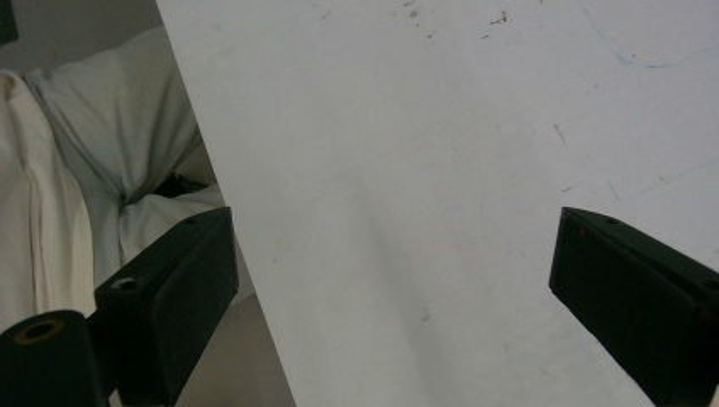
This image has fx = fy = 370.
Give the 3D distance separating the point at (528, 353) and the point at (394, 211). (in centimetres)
12.5 centimetres
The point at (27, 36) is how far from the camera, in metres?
1.085 metres
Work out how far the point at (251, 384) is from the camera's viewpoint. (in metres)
0.762 metres
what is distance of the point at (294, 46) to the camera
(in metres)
0.284 metres
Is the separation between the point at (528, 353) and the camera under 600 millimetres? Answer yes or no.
Yes
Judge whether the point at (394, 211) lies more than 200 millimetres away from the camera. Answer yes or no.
Yes
